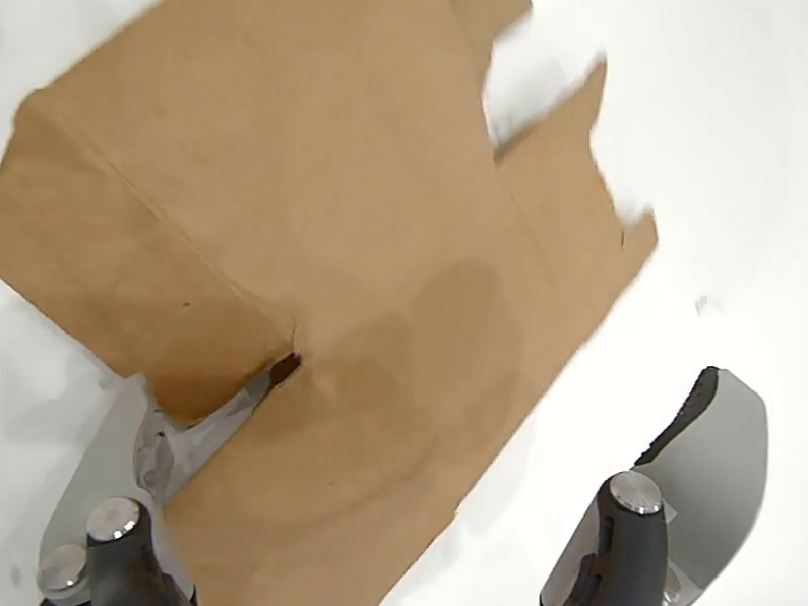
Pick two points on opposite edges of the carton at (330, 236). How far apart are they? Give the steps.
Actual span ≈ 15.8 cm
Endpoints: (160, 1), (492, 460)
Apparent span = √((492 - 160)² + (460 - 1)²) = 566 px
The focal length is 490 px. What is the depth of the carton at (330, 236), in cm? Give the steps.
Depth = focal length · actual span / apparent span = 490 · 15.8 / 566 = 13.7 cm
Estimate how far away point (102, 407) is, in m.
0.119
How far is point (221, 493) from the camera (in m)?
0.128
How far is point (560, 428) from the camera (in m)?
0.187
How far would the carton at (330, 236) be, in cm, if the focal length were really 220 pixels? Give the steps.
Depth = focal length · actual span / apparent span = 220 · 15.8 / 566 = 6.1 cm
